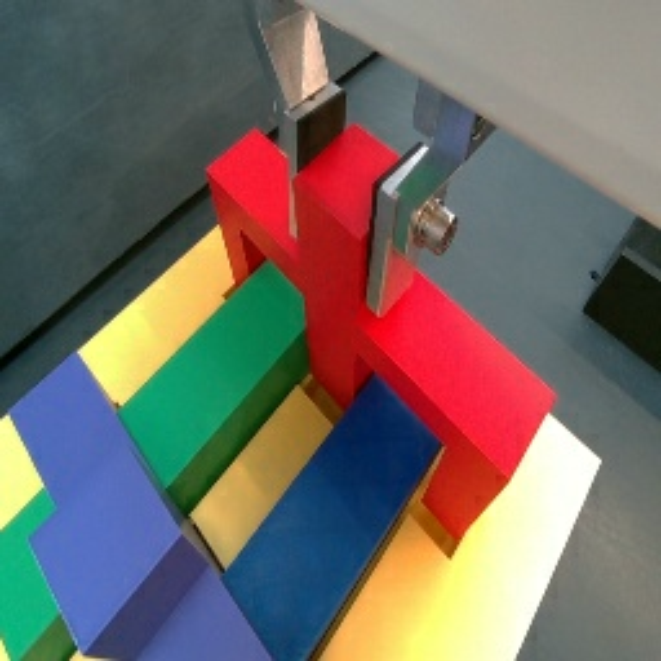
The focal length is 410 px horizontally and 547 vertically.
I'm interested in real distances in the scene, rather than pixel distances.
How far are the spot at pixel x=34, y=324 and the spot at pixel x=182, y=187 from each other? A rough figure will do.
130 mm
How far does the camera sit from the spot at pixel x=182, y=187? A rough figure will do.
328 mm
How far does the camera sit from the spot at pixel x=34, y=324? A rough figure will do.
280 mm
Tell me which of the spot at pixel x=285, y=571 and the spot at pixel x=432, y=553 is more distant from the lens.
the spot at pixel x=432, y=553
Find the distance between the spot at pixel x=450, y=458 and the camera. A rough figure will do.
146 mm
